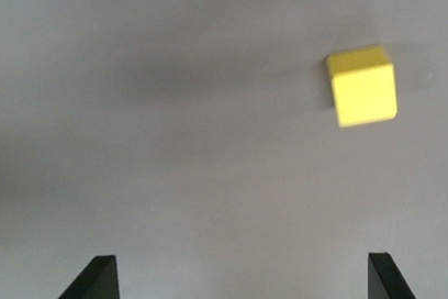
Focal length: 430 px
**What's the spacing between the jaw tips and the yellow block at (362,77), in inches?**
8.9 in

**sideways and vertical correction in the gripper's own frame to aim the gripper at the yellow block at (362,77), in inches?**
right: 3.5 in, then up: 2.4 in

